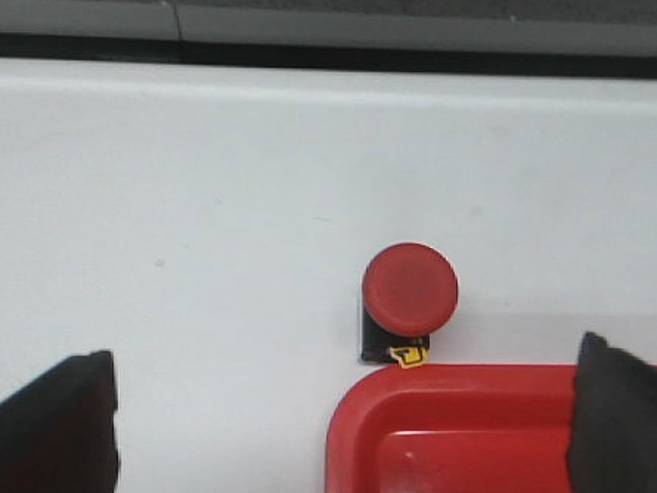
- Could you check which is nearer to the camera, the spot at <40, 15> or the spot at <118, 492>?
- The spot at <118, 492>
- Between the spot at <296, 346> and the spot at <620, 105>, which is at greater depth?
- The spot at <620, 105>
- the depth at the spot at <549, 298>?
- 36 cm
